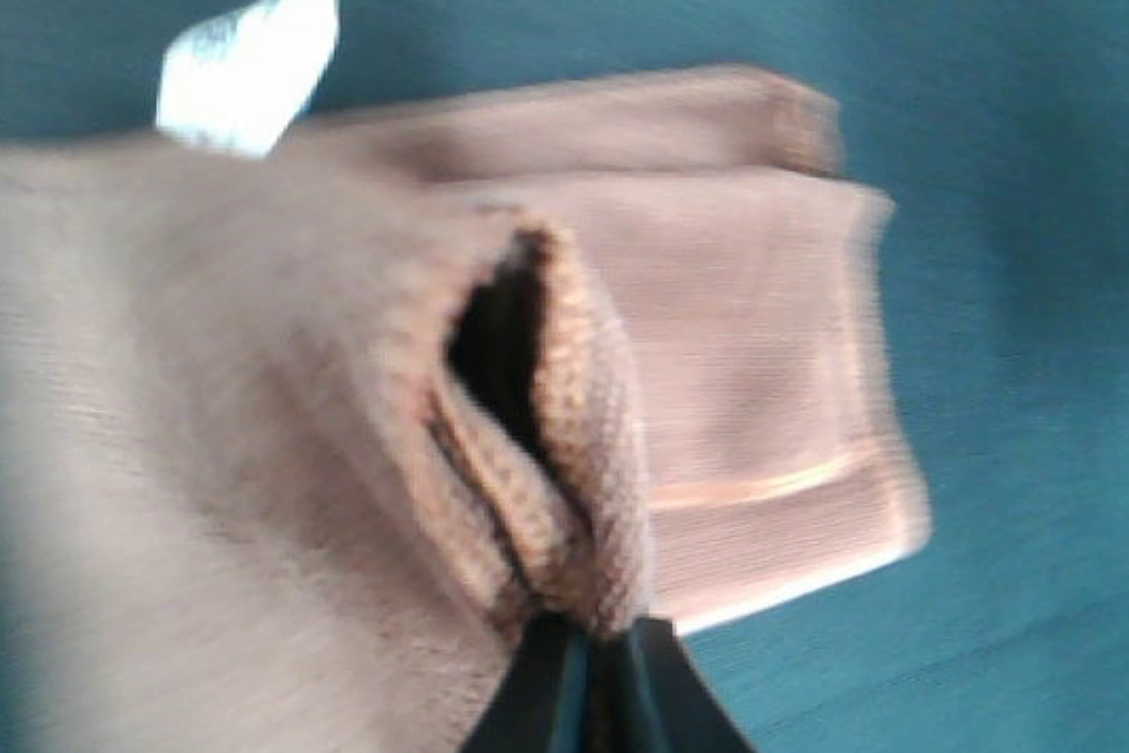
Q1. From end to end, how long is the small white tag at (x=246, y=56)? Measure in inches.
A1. 1.5in

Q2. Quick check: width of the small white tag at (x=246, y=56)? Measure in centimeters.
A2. 2.6cm

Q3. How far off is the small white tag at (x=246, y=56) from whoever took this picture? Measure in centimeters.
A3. 21.1cm

